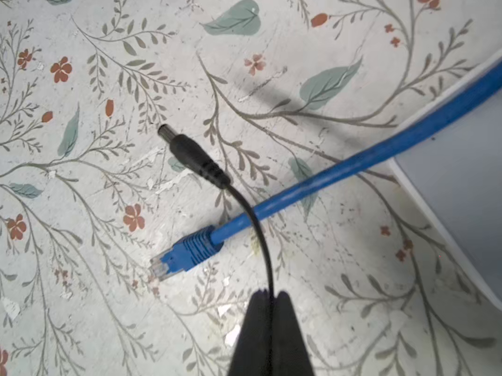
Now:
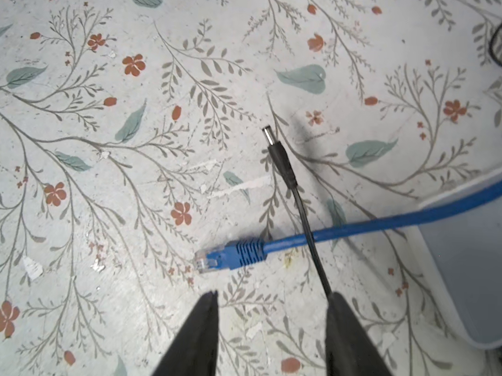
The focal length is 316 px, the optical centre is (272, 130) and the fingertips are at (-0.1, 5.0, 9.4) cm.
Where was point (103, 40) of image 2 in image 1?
[30, 55]
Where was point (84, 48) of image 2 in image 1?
[16, 69]
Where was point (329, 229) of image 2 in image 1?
[277, 197]
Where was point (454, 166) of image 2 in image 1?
[446, 68]
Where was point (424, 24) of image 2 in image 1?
out of view
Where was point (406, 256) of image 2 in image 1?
[402, 205]
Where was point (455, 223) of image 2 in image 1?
[448, 142]
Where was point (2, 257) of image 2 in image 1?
out of view
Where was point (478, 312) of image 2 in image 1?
out of view
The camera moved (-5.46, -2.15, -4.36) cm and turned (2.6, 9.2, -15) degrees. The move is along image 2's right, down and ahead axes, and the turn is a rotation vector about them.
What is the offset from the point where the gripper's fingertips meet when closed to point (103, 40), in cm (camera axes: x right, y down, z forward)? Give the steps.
Match in image 1: (30, 55)
Lens distortion: small
Without the rotation = (30, 55) rotated by (-2.6, -9.2, 15) degrees = (-26, -15)
Shift in x = -26 - 103 = -129 px
Pixels from centre = -26 - 272 = -298 px
Depth = (focal length · move right - pixels from centre · move ahead) / shift = (316 · (-5.46) - (-298) · (-4.36)) / (-129) = (-1725.36 - 1299.28) / (-129) = -3024.64 / (-129) = 23.4 cm
Right of the camera ≈ -12.4 cm
Down from the camera ≈ -6.3 cm
Offset = (right, down, depth) - fingertips = (-12.4, -6.3, 23.4) - (-0.1, 5.0, 9.4) = (-12.3, -11.3, 14.0) cm
Between the fingers? no
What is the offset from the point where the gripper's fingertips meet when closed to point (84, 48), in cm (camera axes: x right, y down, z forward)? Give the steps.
Match in image 1: (16, 69)
Lens distortion: small
Without the rotation = (16, 69) rotated by (-2.6, -9.2, 15) degrees = (-48, -5)
Shift in x = -48 - 84 = -132 px
Pixels from centre = -48 - 272 = -320 px
Depth = (focal length · move right - pixels from centre · move ahead) / shift = (316 · (-5.46) - (-320) · (-4.36)) / (-132) = (-1725.36 - 1395.2) / (-132) = -3120.56 / (-132) = 23.6 cm
Right of the camera ≈ -13.9 cm
Down from the camera ≈ -5.8 cm
Offset = (right, down, depth) - fingertips = (-13.9, -5.8, 23.6) - (-0.1, 5.0, 9.4) = (-13.8, -10.8, 14.2) cm
Between the fingers? no
